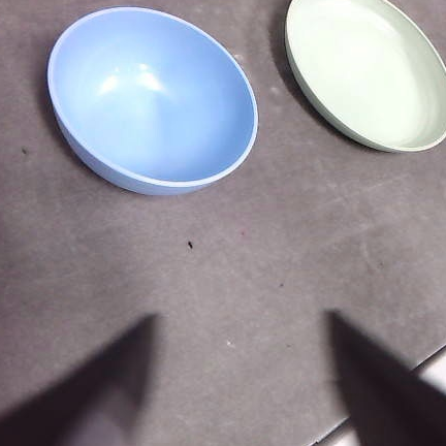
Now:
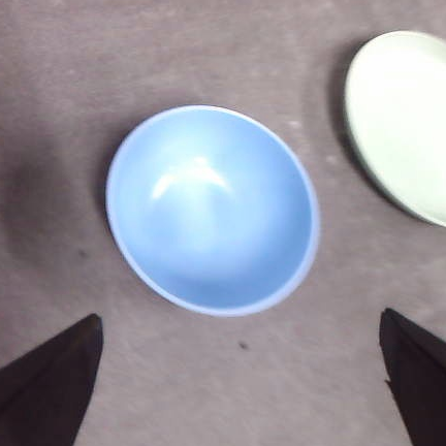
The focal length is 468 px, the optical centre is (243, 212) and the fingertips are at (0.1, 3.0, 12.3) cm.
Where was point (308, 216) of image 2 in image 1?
[250, 114]
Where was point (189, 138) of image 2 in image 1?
[132, 42]
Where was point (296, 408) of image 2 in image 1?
[244, 301]
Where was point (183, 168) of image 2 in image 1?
[126, 73]
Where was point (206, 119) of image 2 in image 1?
[149, 22]
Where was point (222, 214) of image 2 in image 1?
[166, 116]
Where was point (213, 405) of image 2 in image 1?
[160, 294]
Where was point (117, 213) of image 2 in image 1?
[58, 94]
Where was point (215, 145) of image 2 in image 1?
[158, 51]
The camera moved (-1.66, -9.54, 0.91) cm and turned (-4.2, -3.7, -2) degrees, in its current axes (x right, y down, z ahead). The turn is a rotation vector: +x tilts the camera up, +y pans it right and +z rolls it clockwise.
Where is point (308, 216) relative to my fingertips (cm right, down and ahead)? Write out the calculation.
Match in image 1: (250, 114)
Lens distortion: small
With the camera's turn undone = (250, 114) rotated by (4.2, 3.7, 2) degrees = (285, 78)
Parallax in y = 78 − 216 = -138 px
Pixels from centre = 78 − 212 = -134 px
Depth = (focal length × move down − pixels from centre × move ahead) ÷ parallax = (468 × (-9.54) − (-134) × 0.91) ÷ (-138) = (-4464.72 − (-121.94)) ÷ (-138) = -4342.78 ÷ (-138) = 31.5 cm
Right of the camera = (x − centre x) × depth ÷ focal length = (308 − 243) × 31.5 ÷ 468 = 4.4 cm
Down from the camera = (y − centre y) × depth ÷ focal length = (216 − 212) × 31.5 ÷ 468 = 0.3 cm
Offset = (right, down, depth) − fingertips = (4.4, 0.3, 31.5) − (0.1, 3.0, 12.3) = (4.3, -2.7, 19.2) cm
Between the fingers? no
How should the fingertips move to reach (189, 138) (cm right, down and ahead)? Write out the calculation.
Match in image 1: (132, 42)
Lens distortion: small
With the camera's turn undone = (132, 42) rotated by (4.2, 3.7, 2) degrees = (167, 1)
Parallax in y = 1 − 138 = -137 px
Pixels from centre = 1 − 212 = -211 px
Depth = (focal length × move down − pixels from centre × move ahead) ÷ parallax = (468 × (-9.54) − (-211) × 0.91) ÷ (-137) = (-4464.72 − (-192.01)) ÷ (-137) = -4272.71 ÷ (-137) = 31.2 cm
Right of the camera = (x − centre x) × depth ÷ focal length = (189 − 243) × 31.2 ÷ 468 = -3.6 cm
Down from the camera = (y − centre y) × depth ÷ focal length = (138 − 212) × 31.2 ÷ 468 = -4.9 cm
Offset = (right, down, depth) − fingertips = (-3.6, -4.9, 31.2) − (0.1, 3.0, 12.3) = (-3.7, -7.9, 18.9) cm
Between the fingers? no
